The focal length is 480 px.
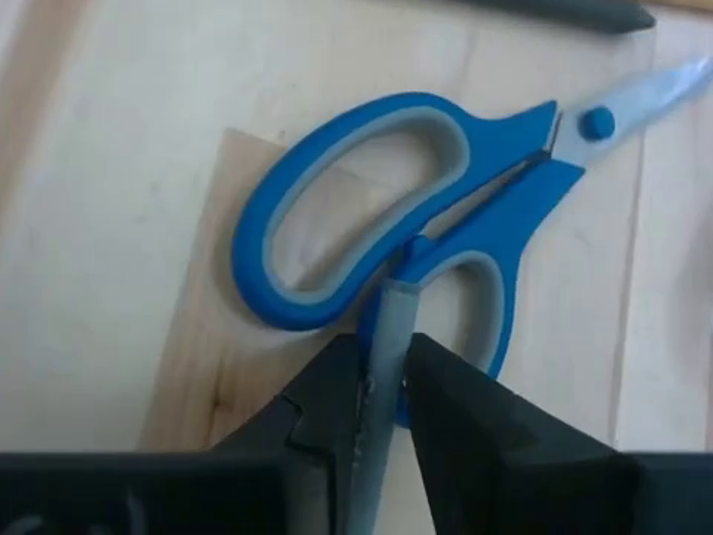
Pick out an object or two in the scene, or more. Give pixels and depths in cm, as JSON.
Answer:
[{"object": "blue-handled scissors", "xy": [305, 223], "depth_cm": 11.3}, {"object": "thin grey pen", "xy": [391, 327], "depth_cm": 10.0}]

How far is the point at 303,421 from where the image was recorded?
0.216ft

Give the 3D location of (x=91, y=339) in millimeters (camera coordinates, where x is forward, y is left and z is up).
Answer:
(91, 52, -14)

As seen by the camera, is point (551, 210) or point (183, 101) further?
point (551, 210)

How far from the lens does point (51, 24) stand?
0.094m

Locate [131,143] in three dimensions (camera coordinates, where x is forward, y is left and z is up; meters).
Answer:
(0.098, 0.047, 0.026)

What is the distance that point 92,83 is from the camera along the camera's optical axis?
0.315ft

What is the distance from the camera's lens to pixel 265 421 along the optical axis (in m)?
0.065

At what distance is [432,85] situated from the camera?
133mm

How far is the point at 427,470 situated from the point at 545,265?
7.9 cm

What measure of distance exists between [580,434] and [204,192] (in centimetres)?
8.3

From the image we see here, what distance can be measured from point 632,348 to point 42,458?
165 mm

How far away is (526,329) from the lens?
0.454ft

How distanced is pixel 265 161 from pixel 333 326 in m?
0.041

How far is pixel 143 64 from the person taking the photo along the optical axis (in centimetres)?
10.1

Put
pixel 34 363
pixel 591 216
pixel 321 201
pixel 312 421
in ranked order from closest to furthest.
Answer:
pixel 312 421 < pixel 34 363 < pixel 321 201 < pixel 591 216

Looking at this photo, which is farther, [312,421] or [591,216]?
[591,216]

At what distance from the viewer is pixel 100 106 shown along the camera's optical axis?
9.6 cm
